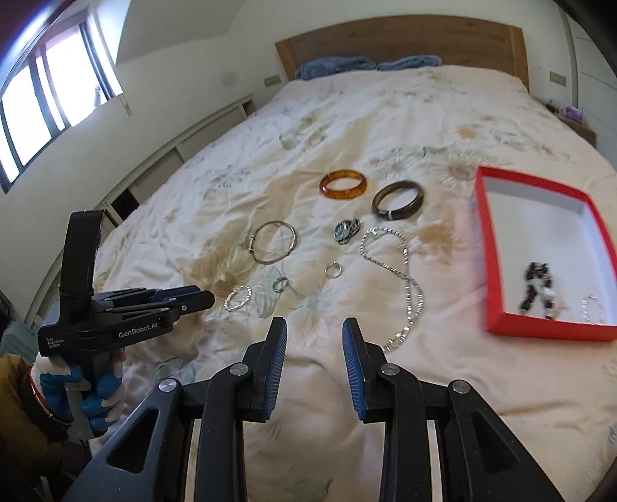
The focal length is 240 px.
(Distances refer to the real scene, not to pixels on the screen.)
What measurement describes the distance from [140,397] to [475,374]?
32.7 cm

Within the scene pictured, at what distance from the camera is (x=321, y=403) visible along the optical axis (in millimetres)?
162

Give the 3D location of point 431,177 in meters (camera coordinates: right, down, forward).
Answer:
(0.172, -0.126, 0.301)

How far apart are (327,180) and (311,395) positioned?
1.029 feet

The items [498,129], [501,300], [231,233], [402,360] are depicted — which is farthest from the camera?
[498,129]

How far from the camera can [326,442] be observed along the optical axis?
0.451ft

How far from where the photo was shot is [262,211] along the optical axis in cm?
35.2

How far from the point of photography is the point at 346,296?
226mm

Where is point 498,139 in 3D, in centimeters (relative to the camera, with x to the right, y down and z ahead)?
(38.9, -26.0, 33.7)

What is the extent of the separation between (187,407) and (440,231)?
0.27m

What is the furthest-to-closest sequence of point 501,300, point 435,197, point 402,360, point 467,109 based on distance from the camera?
point 467,109
point 435,197
point 402,360
point 501,300

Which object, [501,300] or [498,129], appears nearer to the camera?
[501,300]

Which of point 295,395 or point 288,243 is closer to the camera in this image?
point 295,395

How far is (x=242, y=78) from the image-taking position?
62.87 inches

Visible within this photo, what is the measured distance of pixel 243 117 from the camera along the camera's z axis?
1772 mm

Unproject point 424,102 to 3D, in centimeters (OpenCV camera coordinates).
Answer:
(35.7, -51.9, 57.6)

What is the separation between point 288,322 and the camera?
9.23 inches

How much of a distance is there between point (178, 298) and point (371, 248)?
0.21m

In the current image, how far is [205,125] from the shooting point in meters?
1.45

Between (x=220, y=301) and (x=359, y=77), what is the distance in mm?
1321

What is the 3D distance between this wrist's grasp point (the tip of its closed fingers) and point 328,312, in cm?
9.4

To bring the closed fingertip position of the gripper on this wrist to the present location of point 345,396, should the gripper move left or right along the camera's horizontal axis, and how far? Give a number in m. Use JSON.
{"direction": "right", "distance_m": 0.023}

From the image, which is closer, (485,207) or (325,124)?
(485,207)

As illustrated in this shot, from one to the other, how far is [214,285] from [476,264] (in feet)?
1.03

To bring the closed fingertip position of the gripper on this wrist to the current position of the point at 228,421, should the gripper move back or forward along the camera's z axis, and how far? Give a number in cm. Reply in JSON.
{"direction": "back", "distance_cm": 7.6}

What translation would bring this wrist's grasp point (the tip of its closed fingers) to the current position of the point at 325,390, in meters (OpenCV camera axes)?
(0.008, 0.063, 0.039)

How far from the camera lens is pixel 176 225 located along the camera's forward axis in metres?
0.44
